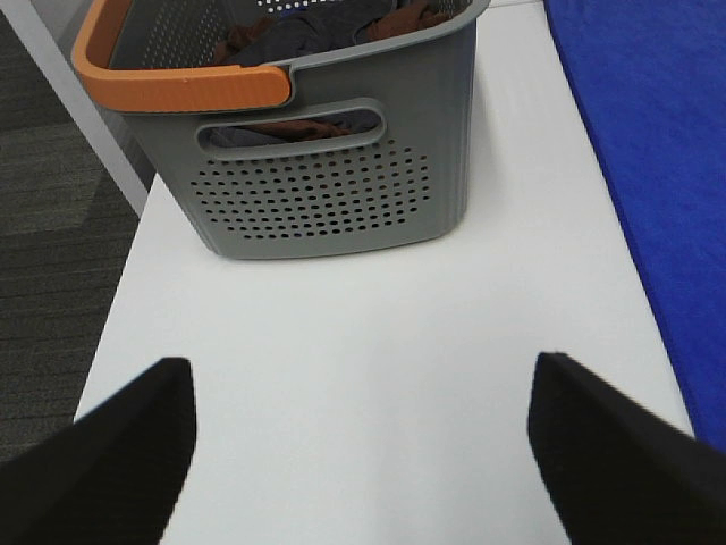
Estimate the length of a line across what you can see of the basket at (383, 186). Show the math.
Physical size ≈ 22.3 cm
Edge pixels: (132, 129), (469, 129)
Size in pixels = 469 - 132 = 337 px
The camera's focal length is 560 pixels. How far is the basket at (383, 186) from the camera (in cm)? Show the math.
Depth = focal length · physical size / size in pixels = 560 · 22.3 / 337 = 37.1 cm
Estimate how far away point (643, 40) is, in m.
0.592
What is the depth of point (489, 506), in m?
0.332
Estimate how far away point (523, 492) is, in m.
0.334
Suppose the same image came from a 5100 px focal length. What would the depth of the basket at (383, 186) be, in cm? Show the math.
Depth = focal length · physical size / size in pixels = 5100 · 22.3 / 337 = 337.5 cm
